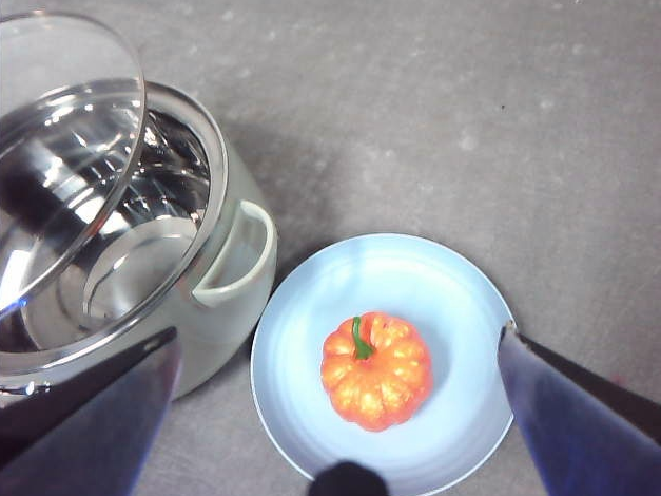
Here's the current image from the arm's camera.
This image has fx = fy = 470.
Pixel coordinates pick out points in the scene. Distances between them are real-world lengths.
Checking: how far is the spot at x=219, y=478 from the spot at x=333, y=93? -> The spot at x=219, y=478 and the spot at x=333, y=93 are 38.4 cm apart.
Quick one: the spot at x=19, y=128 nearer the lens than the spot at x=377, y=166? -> yes
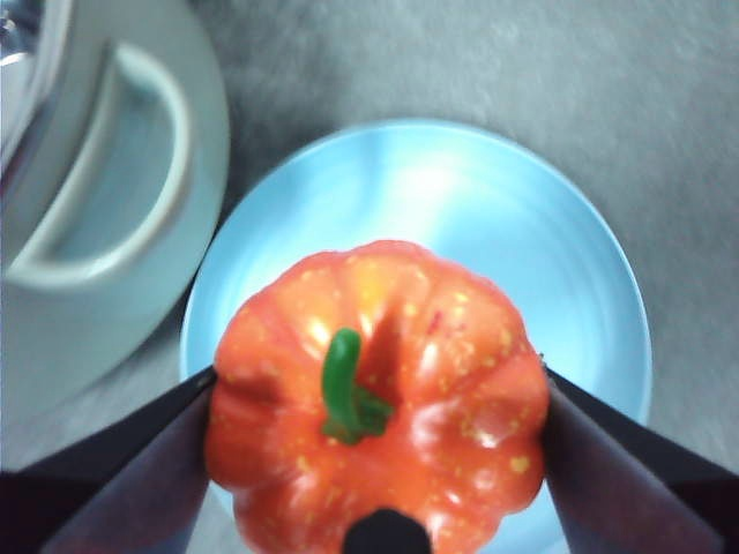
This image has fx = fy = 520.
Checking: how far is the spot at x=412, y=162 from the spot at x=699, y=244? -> The spot at x=412, y=162 and the spot at x=699, y=244 are 14.1 cm apart.
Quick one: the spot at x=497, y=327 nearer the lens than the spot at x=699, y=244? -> yes
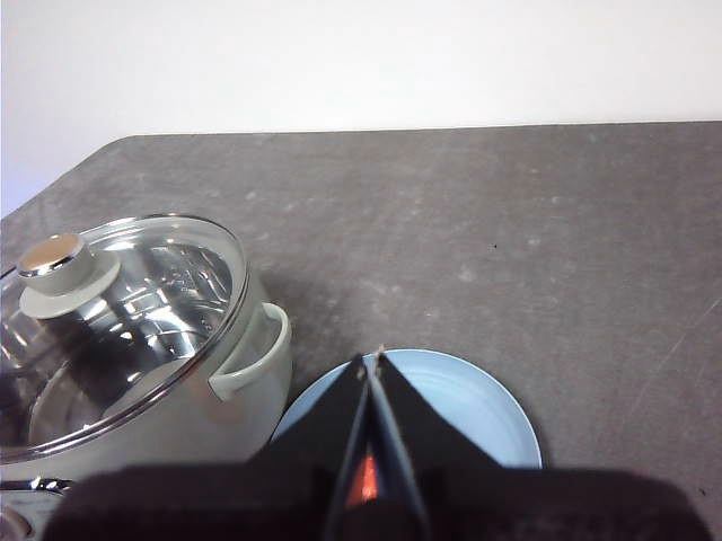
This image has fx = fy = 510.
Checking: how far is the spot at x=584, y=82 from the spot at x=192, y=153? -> The spot at x=584, y=82 and the spot at x=192, y=153 are 63.4 cm apart.
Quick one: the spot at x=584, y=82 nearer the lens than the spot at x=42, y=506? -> no
